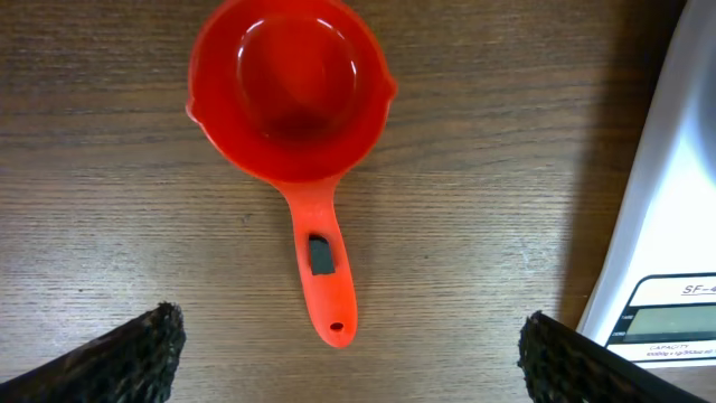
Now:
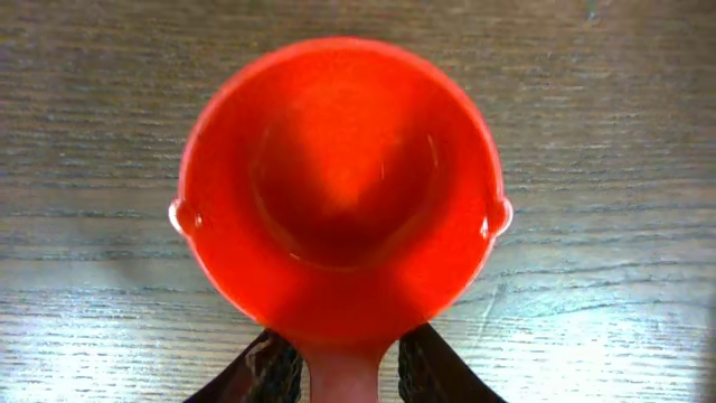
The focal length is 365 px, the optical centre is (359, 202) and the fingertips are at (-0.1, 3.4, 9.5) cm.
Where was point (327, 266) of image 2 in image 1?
[290, 141]
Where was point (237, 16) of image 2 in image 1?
out of view
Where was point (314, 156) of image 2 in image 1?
[277, 64]
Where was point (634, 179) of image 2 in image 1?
[520, 66]
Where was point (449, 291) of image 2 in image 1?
[364, 146]
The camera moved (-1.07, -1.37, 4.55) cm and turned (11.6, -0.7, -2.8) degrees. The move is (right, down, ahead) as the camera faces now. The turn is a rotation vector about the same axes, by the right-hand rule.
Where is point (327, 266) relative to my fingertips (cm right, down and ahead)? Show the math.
Match in image 1: (290, 141)
Lens distortion: small
With the camera's turn undone = (290, 141) rotated by (-11.6, 0.7, 2.8) degrees = (297, 212)
Shift in y = 212 - 266 = -54 px
Pixels from centre = 212 - 202 = 10 px
Depth = (focal length * move down - pixels from centre * move ahead) / shift = (365 * (-1.37) - 10 * 4.55) / (-54) = (-500.05 - 45.5) / (-54) = -545.55 / (-54) = 10.1 cm
Right of the camera = (x - centre x) * depth / focal length = (327 - 359) * 10.1 / 365 = -0.9 cm
Down from the camera = (y - centre y) * depth / focal length = (266 - 202) * 10.1 / 365 = 1.8 cm
Offset = (right, down, depth) - fingertips = (-0.9, 1.8, 10.1) - (-0.1, 3.4, 9.5) = (-0.8, -1.6, 0.6) cm
Between the fingers? maybe
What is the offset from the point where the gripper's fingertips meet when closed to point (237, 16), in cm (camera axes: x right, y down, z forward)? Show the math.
Match in image 1: out of view, so can't triangulate
Estimated depth: about 8.9 cm
Right of the camera = (x - centre x) * depth / focal length = (237 - 359) * 8.9 / 365 = -3.0 cm
Down from the camera = (y - centre y) * depth / focal length = (16 - 202) * 8.9 / 365 = -4.5 cm
Offset = (right, down, depth) - fingertips = (-3.0, -4.5, 8.9) - (-0.1, 3.4, 9.5) = (-2.9, -7.9, -0.6) cm
Between the fingers? no
